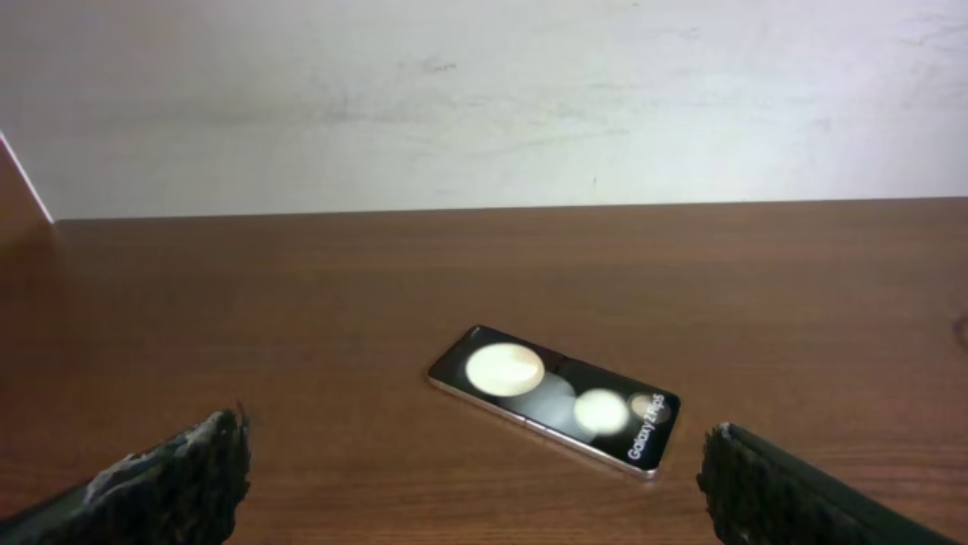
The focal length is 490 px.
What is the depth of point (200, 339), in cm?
40.6
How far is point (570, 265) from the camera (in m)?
0.50
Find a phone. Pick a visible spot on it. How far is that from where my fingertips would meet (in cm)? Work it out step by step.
Where the fingertips would meet: pixel (479, 447), depth: about 9.5 cm
Phone: pixel (593, 409), depth: about 32.2 cm
Forward = object depth - fingertip depth = 32.2 - 9.5 = 22.7 cm
Right of the fingertips: about 7.2 cm
Down from the fingertips: about 5.6 cm
Straight-line distance = sqrt(forward^2 + right^2 + down^2) = sqrt(22.7^2 + 7.2^2 + 5.6^2) = 24.5 cm
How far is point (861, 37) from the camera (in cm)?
52.5
